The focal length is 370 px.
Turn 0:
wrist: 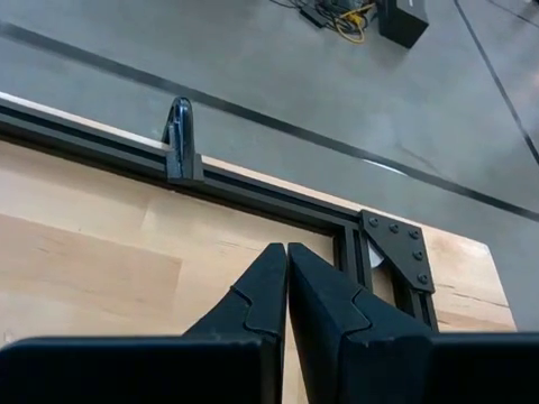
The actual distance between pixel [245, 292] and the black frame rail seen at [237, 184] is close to 212 millimetres.
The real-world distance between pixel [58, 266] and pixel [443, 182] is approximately 2076 millimetres.
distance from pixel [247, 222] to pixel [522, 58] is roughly 4395 millimetres
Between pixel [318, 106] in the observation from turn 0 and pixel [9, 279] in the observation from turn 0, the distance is 1871 millimetres.
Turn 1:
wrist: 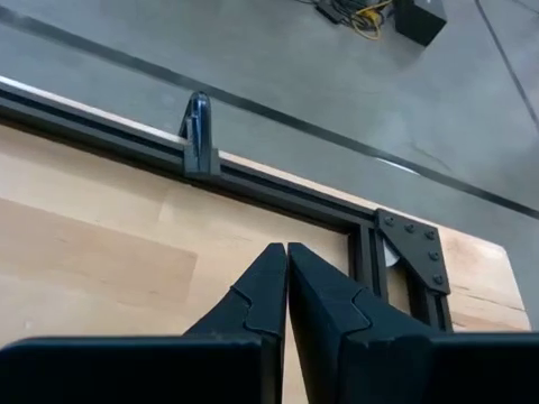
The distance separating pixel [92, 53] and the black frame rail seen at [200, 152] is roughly 1544 millimetres.
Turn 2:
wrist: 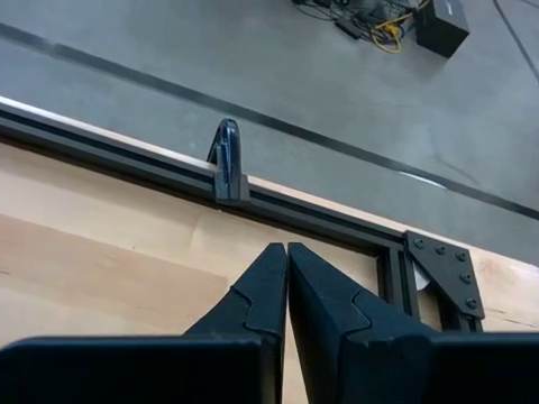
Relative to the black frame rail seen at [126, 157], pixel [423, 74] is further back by 2201 millimetres.
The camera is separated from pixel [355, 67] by 2229 millimetres.
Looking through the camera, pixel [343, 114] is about 1927 millimetres away.
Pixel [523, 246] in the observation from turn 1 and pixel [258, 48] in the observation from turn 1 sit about 1709 millimetres from each other.
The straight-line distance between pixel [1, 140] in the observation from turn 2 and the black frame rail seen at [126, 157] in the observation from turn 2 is 88 millimetres.
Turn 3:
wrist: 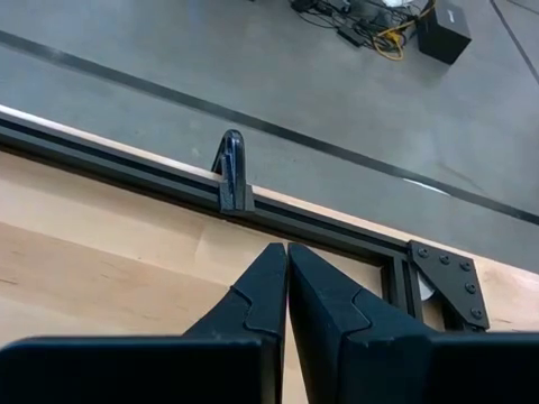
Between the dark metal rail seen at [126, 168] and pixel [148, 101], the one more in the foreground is the dark metal rail seen at [126, 168].
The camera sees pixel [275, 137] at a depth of 1684 millimetres.
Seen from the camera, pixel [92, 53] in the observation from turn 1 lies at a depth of 1500 millimetres.
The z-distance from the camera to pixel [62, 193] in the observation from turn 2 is 247 millimetres.
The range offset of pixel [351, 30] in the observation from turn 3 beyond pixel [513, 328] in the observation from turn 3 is 2206 millimetres.
